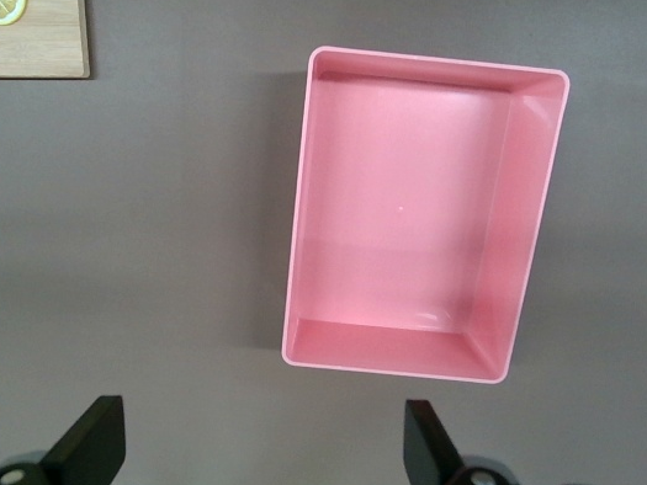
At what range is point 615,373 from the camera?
633 mm

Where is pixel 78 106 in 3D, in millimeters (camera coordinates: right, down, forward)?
(-282, -157, 530)

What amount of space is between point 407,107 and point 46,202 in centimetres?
44.2

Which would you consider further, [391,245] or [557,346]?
[557,346]

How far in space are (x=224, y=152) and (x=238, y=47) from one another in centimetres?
11.7

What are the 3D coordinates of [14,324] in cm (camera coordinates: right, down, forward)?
(-40.0, 10.6, 59.5)

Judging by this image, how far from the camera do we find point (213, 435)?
643 millimetres

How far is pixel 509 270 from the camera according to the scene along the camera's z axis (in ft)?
1.718

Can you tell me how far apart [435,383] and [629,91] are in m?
0.414

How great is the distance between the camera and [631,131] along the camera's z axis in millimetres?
556

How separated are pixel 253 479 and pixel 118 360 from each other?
0.820 feet

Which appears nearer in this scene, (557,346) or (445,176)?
(445,176)

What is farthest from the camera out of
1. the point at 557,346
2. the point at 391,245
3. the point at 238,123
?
the point at 557,346

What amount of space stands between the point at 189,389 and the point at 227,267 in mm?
179

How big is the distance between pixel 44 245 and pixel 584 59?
66.7 centimetres

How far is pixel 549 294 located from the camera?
23.77 inches

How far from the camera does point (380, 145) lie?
0.552 meters

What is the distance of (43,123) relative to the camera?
533mm

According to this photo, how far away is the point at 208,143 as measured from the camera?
54.6 cm

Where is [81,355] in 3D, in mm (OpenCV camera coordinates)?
(-316, 147, 608)

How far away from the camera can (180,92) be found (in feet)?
1.740

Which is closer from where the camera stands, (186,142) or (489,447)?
(186,142)

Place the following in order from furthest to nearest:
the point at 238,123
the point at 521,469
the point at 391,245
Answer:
the point at 521,469
the point at 391,245
the point at 238,123
